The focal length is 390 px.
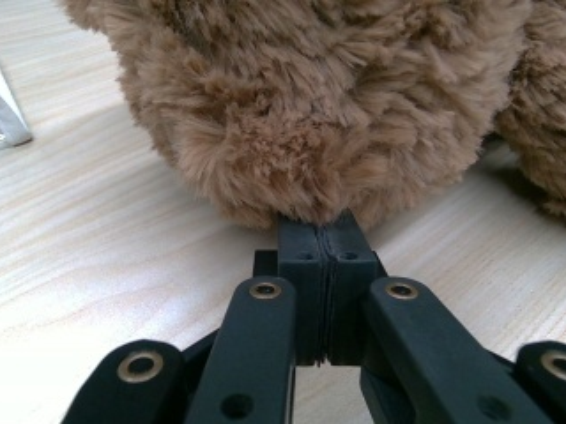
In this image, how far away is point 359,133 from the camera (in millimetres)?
92

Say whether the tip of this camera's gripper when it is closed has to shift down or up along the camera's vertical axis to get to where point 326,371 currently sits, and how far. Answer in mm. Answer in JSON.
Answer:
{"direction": "down", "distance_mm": 41}

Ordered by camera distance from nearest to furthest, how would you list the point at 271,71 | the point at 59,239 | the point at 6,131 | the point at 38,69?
the point at 271,71
the point at 59,239
the point at 6,131
the point at 38,69

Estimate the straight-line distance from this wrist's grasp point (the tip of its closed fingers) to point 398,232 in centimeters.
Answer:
5.5

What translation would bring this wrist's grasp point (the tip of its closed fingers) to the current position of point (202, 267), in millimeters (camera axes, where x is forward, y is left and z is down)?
(28, 38, 13)

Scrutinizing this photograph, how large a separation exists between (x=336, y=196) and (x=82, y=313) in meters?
0.096

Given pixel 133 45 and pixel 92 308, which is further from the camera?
pixel 92 308

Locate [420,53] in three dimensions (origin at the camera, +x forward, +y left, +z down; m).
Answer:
(0.087, -0.031, -0.036)

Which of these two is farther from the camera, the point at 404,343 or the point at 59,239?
the point at 59,239

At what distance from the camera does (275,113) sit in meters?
0.089

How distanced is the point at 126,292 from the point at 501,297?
0.131 m

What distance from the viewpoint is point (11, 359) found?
0.118 meters

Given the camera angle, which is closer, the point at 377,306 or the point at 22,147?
the point at 377,306

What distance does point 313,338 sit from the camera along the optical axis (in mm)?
83

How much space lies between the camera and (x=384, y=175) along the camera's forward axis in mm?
98

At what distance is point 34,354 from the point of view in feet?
0.393

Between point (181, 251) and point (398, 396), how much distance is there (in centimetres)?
10.1

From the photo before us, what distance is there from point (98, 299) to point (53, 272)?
0.023m

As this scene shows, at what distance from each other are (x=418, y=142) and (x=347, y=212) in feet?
0.084

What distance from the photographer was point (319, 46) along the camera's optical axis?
8.5 centimetres

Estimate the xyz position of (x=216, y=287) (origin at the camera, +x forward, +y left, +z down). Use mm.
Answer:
(137, 24, 27)

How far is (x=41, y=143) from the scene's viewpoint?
19.2cm

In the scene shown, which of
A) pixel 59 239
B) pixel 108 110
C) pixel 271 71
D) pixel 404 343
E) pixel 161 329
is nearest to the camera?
pixel 404 343

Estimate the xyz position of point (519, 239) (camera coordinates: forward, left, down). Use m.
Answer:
(0.151, -0.092, 0.011)

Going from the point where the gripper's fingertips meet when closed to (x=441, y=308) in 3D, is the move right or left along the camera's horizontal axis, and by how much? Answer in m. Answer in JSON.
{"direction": "right", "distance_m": 0.020}

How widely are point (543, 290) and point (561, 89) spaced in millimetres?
71

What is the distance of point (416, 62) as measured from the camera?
87mm
